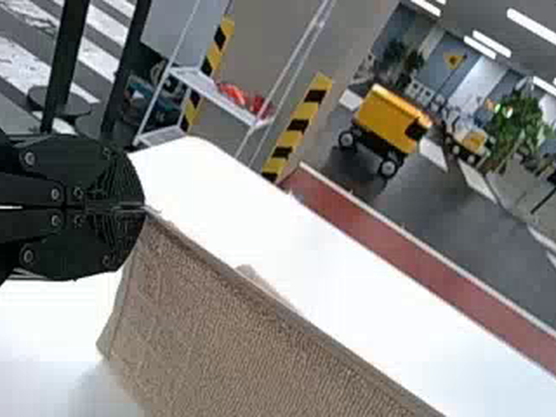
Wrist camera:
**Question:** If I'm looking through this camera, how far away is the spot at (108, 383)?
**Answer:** 10.1 inches

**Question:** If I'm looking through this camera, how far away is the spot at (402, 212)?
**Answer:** 136.3 inches

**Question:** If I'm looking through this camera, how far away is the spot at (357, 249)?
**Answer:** 23.3 inches

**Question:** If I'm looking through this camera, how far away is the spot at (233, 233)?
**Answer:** 18.4 inches

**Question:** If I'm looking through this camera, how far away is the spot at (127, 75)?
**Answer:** 73.8 inches

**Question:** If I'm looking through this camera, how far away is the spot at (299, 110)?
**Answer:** 82.9 inches

